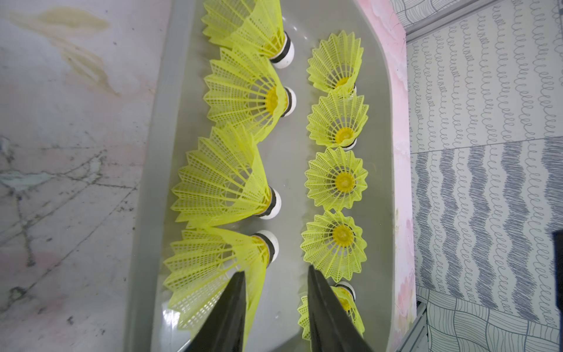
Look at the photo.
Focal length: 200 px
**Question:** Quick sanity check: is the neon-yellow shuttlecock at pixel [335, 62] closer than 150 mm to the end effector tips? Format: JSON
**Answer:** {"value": false}

